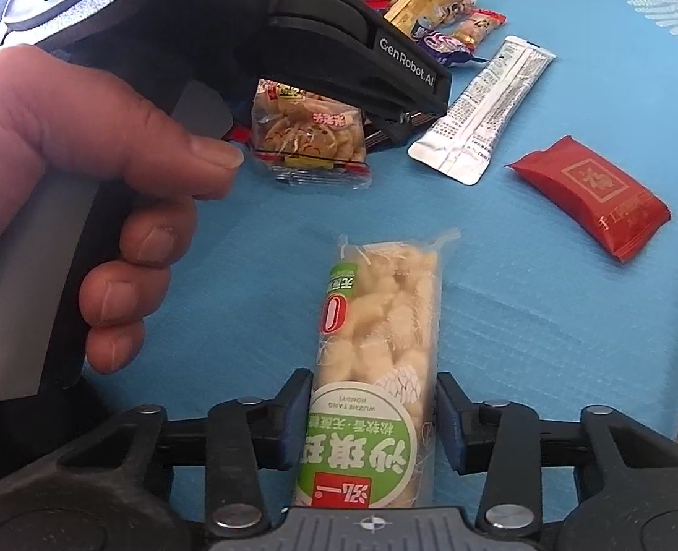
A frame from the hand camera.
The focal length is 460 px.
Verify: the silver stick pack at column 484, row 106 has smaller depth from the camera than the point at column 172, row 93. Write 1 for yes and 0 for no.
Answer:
0
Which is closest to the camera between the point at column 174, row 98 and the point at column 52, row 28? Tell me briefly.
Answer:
The point at column 52, row 28.
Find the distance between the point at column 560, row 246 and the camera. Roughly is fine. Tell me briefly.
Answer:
Maybe 8 in.
